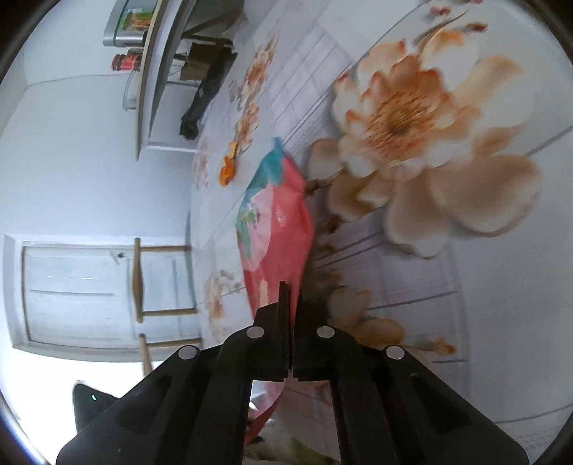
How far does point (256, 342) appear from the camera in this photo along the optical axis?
0.242 ft

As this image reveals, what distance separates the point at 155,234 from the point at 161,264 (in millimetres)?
318

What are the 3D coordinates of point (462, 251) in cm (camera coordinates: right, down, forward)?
(7.3, 0.7, 7.3)

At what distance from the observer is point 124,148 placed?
1.29 metres

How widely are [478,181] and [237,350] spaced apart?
0.371 feet

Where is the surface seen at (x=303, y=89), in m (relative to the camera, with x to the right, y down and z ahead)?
(0.010, -0.133, 0.170)

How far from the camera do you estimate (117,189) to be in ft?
4.13

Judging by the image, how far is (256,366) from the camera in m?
0.07

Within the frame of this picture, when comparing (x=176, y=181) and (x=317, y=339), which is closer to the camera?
(x=317, y=339)

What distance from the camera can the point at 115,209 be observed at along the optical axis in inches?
49.33

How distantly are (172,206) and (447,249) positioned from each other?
69.24 inches

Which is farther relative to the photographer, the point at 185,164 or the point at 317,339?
the point at 185,164

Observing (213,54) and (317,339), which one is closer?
(317,339)

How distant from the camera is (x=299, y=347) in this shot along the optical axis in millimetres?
74

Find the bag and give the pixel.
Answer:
[279,229]

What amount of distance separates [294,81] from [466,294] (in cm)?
22.3

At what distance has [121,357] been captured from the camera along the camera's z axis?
1.21m

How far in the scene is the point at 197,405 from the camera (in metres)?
0.05
